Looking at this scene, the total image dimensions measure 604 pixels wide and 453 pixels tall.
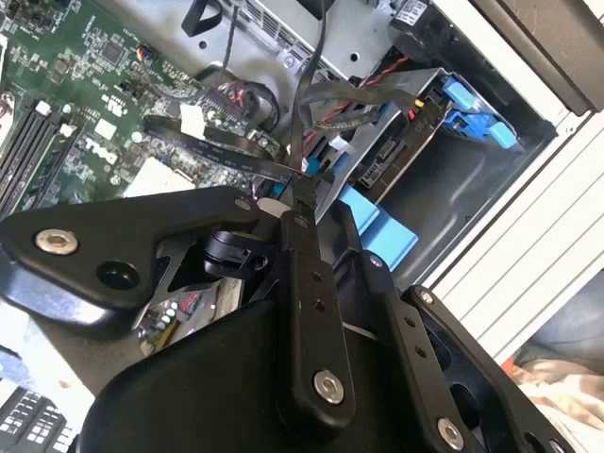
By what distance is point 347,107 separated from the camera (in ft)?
0.868

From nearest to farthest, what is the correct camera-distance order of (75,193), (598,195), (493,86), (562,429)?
(493,86) → (75,193) → (598,195) → (562,429)

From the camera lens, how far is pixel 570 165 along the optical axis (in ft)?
1.244

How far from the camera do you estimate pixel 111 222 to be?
0.079m

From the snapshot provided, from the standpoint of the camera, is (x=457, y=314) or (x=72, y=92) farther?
(x=457, y=314)

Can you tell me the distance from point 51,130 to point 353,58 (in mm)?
223

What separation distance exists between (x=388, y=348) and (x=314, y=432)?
32 mm

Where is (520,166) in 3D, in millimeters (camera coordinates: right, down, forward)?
(116, -32, 197)

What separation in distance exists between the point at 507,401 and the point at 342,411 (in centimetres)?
5.0

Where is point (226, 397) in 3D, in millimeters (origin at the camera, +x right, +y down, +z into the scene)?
(-12, 29, 62)

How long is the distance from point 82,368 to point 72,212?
0.031 m

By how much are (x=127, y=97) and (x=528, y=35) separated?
26.8cm

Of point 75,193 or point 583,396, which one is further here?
point 583,396

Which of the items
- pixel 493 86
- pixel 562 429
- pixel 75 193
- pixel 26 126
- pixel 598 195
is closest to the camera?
pixel 493 86

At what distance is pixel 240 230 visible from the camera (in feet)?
0.350

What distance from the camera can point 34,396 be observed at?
0.299 m

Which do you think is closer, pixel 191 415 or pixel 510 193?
pixel 191 415

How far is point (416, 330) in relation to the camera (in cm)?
9.2

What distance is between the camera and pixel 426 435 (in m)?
0.064

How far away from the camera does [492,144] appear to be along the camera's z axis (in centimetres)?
22.7

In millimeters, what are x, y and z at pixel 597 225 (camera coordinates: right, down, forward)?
(328, -1, 408)

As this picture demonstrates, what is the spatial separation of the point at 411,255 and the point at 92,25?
0.279m

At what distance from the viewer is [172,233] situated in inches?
3.40
